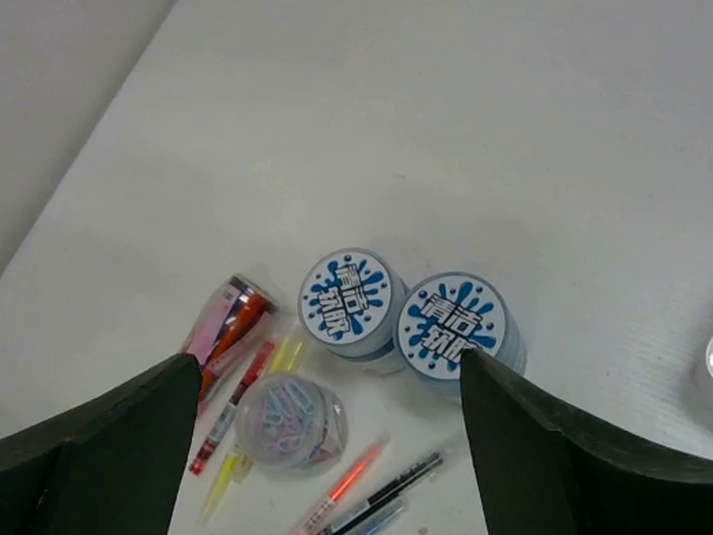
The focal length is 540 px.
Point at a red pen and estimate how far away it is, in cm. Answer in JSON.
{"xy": [265, 353], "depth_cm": 40.8}
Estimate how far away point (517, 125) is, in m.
0.397
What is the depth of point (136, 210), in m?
0.537
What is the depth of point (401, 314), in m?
0.303
